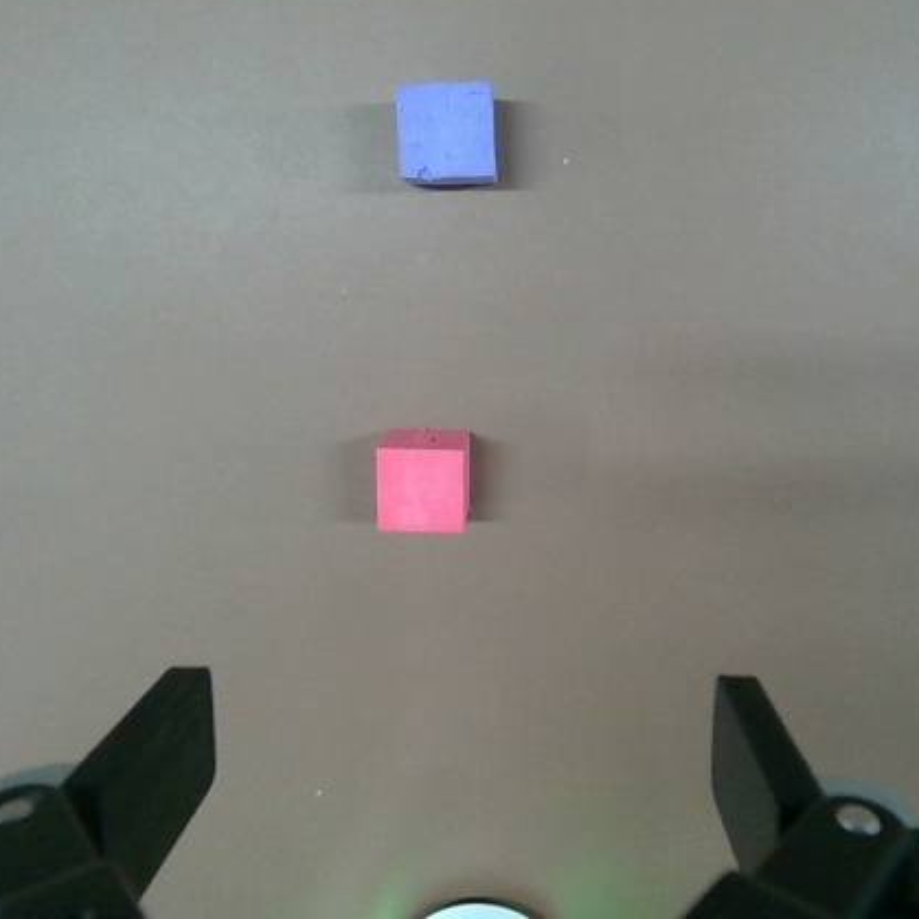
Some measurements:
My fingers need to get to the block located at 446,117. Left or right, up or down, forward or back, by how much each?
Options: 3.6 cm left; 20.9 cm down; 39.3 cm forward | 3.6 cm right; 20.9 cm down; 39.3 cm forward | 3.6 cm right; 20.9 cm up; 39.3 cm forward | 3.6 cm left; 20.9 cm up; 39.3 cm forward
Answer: 3.6 cm left; 20.9 cm up; 39.3 cm forward
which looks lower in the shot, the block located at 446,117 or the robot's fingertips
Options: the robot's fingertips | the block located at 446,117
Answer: the robot's fingertips
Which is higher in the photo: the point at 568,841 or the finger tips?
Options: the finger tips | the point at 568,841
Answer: the finger tips
